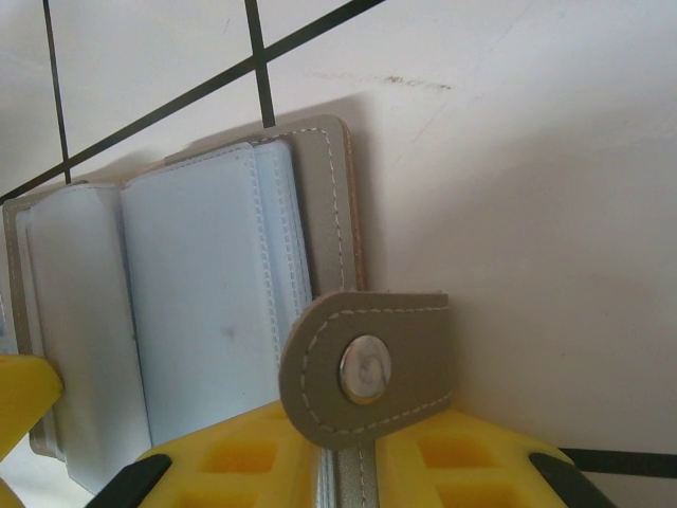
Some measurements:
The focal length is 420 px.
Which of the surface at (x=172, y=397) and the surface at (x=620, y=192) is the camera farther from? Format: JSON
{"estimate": "surface at (x=172, y=397)"}
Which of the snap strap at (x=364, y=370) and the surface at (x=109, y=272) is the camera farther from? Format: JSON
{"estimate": "surface at (x=109, y=272)"}
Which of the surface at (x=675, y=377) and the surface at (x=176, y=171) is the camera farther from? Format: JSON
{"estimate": "surface at (x=176, y=171)"}
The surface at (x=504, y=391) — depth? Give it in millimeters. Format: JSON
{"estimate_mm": 81}
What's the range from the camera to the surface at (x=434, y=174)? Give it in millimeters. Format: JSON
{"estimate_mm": 86}
